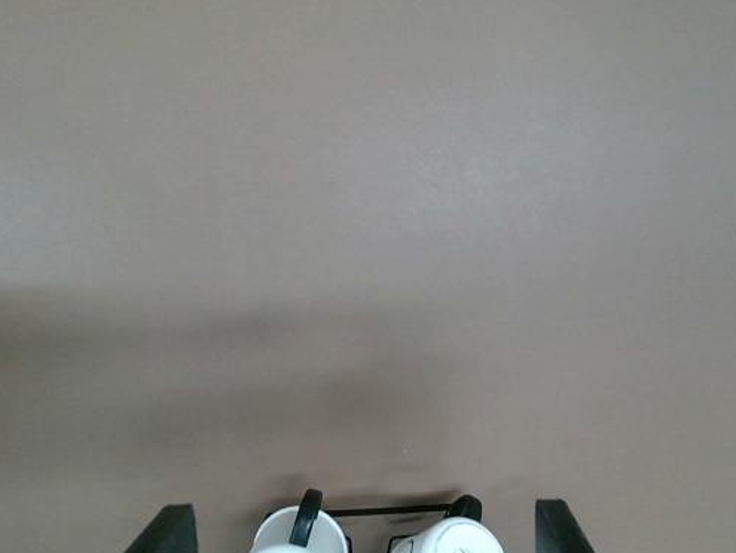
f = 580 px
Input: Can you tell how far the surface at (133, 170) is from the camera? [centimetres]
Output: 60.5cm.
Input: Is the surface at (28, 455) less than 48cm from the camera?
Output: No.
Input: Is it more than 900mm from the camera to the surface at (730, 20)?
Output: No.
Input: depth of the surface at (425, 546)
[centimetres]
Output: 49.3cm.
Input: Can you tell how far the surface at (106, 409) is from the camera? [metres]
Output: 0.629m.
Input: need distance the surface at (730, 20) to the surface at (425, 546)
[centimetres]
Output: 59.2cm.
